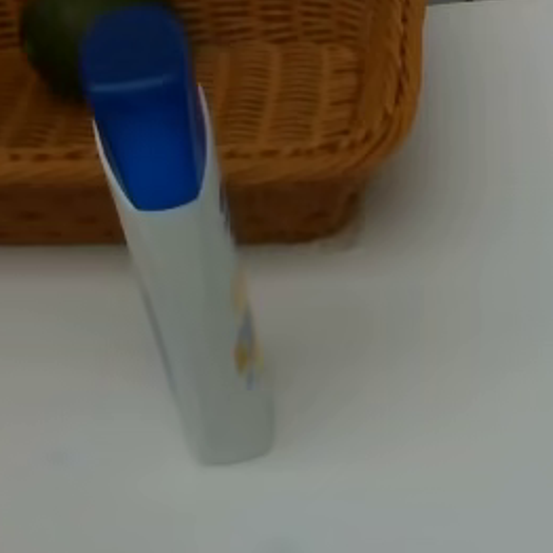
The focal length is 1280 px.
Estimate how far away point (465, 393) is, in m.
0.48
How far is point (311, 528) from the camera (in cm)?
44.8
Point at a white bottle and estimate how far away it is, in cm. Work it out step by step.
Pixel: (150, 119)
Opposite edges: (130, 246), (227, 225)
Size in the image = sqrt((227 - 130)**2 + (246 - 225)**2) = 99 px
Physical size ~ 3.0 cm
Depth = focal length * physical size / size in the image = 1280 * 3.0 / 99 = 38.8 cm
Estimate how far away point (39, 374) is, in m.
0.51
